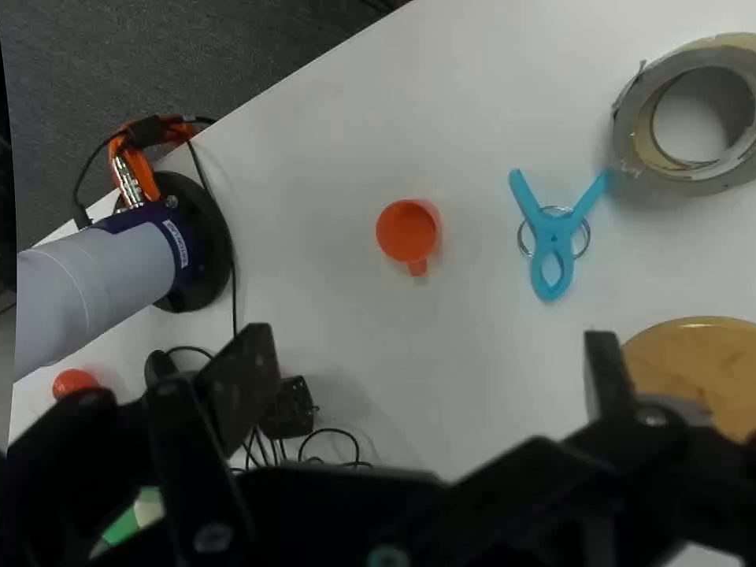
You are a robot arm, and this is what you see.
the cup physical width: 2 inches.
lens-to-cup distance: 21 inches.
